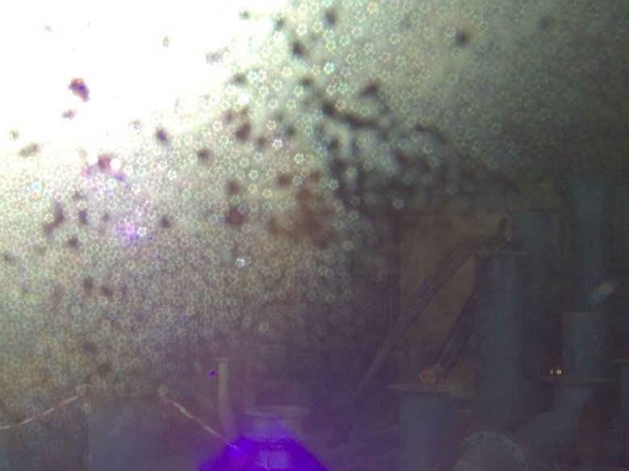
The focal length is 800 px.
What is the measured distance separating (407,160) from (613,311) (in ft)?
32.6

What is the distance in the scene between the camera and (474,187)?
60.4ft

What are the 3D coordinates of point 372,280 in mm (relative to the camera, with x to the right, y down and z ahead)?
(1283, 1040, 19225)

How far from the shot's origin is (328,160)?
16723mm

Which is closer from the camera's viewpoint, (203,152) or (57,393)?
(57,393)

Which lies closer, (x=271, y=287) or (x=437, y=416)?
(x=437, y=416)

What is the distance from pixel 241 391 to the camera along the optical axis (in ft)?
32.1

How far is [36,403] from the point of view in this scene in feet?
20.9

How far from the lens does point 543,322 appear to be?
23.7ft

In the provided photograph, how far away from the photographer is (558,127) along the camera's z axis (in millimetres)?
14568

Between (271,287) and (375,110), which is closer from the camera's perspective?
(375,110)

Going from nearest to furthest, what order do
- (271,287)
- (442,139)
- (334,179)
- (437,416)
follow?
(437,416) → (442,139) → (334,179) → (271,287)

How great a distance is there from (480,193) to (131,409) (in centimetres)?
1228

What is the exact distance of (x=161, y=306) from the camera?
17505 mm

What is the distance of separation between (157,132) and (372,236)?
631 centimetres

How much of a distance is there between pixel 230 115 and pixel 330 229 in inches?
242

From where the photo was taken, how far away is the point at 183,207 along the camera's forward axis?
21.4m

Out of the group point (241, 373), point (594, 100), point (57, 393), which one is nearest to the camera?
point (57, 393)

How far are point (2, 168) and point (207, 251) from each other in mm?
5759

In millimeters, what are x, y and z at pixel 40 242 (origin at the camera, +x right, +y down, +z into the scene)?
(-5179, 109, 14499)

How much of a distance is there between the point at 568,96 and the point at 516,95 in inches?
81.0

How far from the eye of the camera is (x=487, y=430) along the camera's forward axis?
19.1 feet

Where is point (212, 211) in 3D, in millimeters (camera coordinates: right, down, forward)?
(-2728, -631, 21073)
